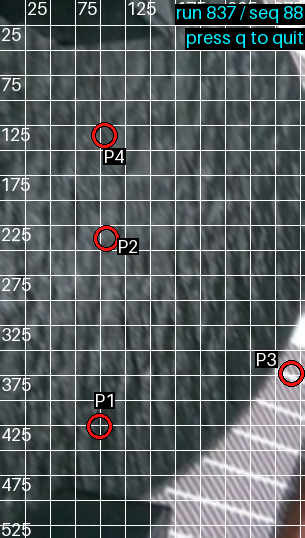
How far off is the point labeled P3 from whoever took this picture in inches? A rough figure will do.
8 inches
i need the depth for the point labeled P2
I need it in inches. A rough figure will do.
7 inches
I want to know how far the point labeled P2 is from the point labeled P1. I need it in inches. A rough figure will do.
2 inches
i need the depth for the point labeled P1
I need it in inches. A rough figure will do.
6 inches
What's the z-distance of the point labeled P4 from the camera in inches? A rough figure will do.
7 inches
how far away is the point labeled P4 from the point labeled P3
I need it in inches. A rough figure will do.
5 inches
